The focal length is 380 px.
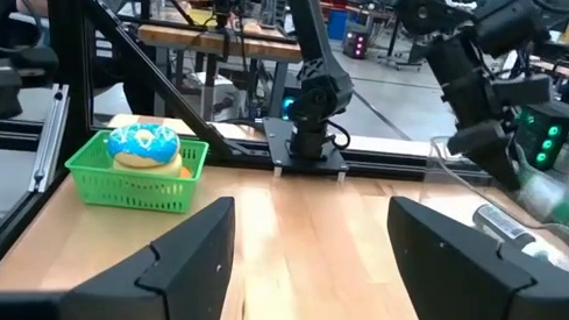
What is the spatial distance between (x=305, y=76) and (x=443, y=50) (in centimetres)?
20.2

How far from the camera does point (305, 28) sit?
56.2 centimetres

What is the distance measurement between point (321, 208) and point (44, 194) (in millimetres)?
348

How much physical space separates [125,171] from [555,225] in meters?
0.47

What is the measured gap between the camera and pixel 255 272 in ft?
1.29

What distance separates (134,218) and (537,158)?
11.300 feet

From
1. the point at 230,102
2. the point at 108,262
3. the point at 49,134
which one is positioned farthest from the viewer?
the point at 230,102

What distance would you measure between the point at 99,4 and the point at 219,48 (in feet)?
4.01

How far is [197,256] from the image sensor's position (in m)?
0.07

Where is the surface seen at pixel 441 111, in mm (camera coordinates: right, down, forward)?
(1648, -516, 3963)

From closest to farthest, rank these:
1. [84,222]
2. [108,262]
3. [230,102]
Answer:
1. [108,262]
2. [84,222]
3. [230,102]

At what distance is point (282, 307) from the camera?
35.9 centimetres

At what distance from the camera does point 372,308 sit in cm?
37.6

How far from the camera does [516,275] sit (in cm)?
6.3

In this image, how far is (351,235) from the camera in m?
0.48

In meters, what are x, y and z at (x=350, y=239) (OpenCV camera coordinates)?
(0.082, 0.098, 0.473)

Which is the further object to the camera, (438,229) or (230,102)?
(230,102)

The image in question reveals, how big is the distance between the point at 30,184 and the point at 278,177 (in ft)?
1.07

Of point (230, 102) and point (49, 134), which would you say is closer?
point (49, 134)

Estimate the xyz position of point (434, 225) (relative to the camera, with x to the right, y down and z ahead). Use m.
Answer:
(0.033, 0.014, 0.084)

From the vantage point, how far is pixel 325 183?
1.935 feet

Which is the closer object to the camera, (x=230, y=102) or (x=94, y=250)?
(x=94, y=250)

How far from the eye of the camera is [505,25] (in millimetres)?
428
